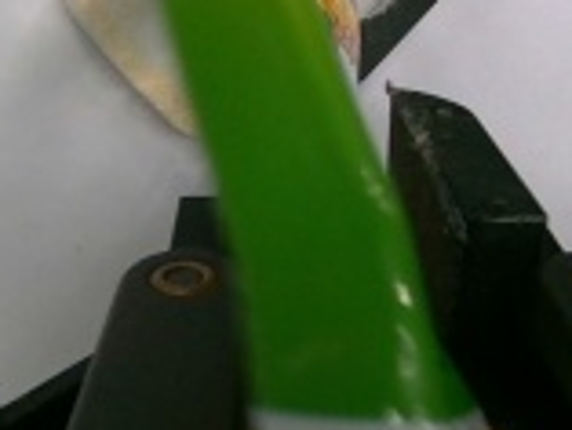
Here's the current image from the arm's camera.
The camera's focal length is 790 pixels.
(1) Which is farther from the spot the photo was taken from, the point at [544, 198] or the point at [202, 369]?
Solution: Given the point at [544, 198] and the point at [202, 369], the farther one from the lens is the point at [544, 198].
(2) How far is the point at [428, 52] from where the picture was taken (cm)?
Solution: In camera coordinates, the point at [428, 52] has a depth of 28.8 centimetres.
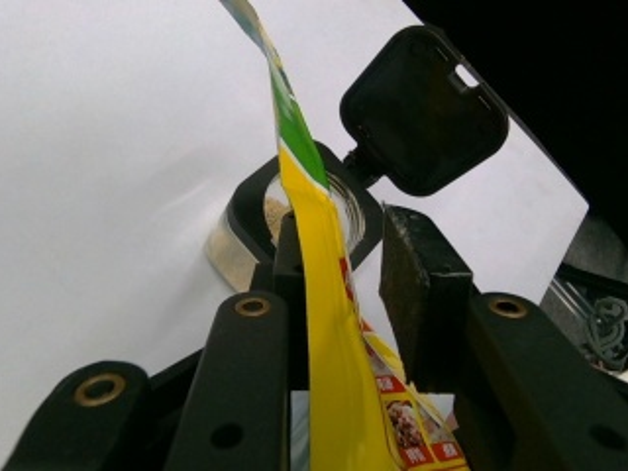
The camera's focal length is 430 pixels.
(3) Which is farther from the spot the photo was taken from, the point at [348, 22] or the point at [473, 411]?
Solution: Given the point at [348, 22] and the point at [473, 411], the farther one from the lens is the point at [348, 22].
(4) How far is the point at [456, 161] from where the picture was taken (cm)?
Solution: In camera coordinates, the point at [456, 161] has a depth of 21.6 centimetres.
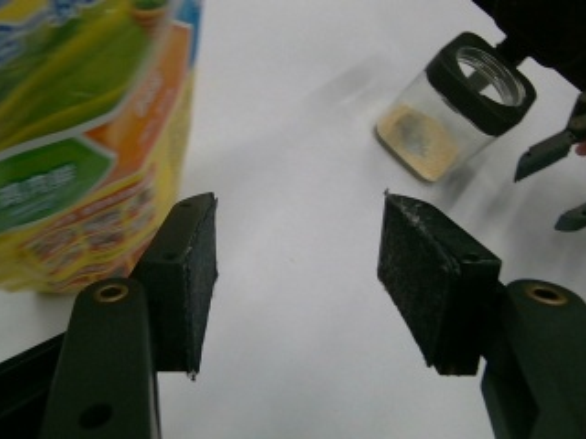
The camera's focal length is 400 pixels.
(5) Which is farther from the spot the photo was taken from, the point at [240, 284] or the point at [160, 322]?
Solution: Given the point at [240, 284] and the point at [160, 322], the farther one from the lens is the point at [240, 284].
(6) How far is the point at [387, 341] from where the picture was taken (cm)?
Solution: In camera coordinates, the point at [387, 341] has a depth of 25.7 centimetres.
